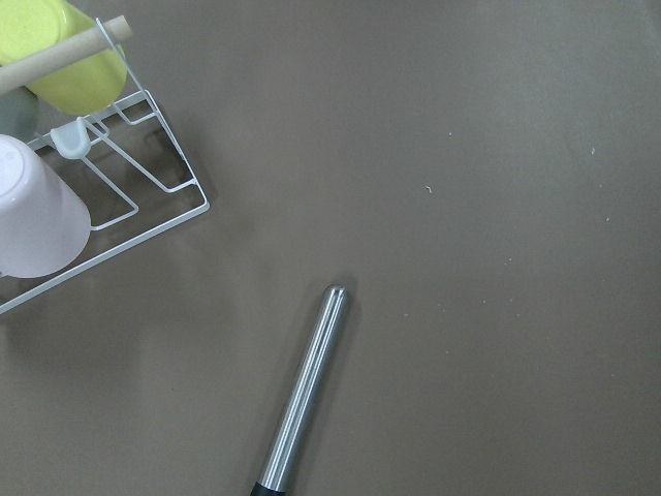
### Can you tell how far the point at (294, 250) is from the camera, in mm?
Somewhere near 444 mm.

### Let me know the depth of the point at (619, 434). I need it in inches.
About 17 in from the camera.

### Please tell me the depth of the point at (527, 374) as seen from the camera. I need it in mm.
I'd say 432 mm.

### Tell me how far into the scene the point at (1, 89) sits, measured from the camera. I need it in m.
0.28 m.

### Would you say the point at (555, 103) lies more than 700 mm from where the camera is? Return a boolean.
False

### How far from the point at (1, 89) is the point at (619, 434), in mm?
Just about 540 mm.

